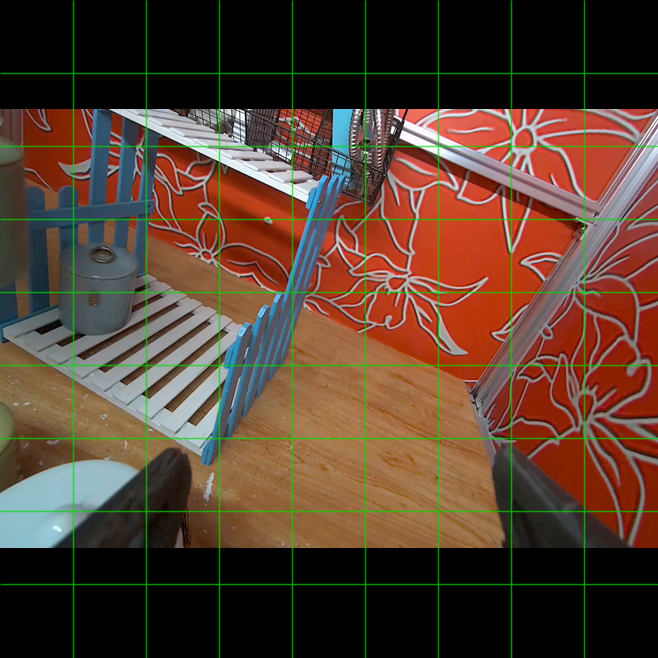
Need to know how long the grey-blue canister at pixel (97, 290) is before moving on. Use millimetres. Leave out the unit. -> 110
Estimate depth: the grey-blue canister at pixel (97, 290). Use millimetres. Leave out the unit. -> 380
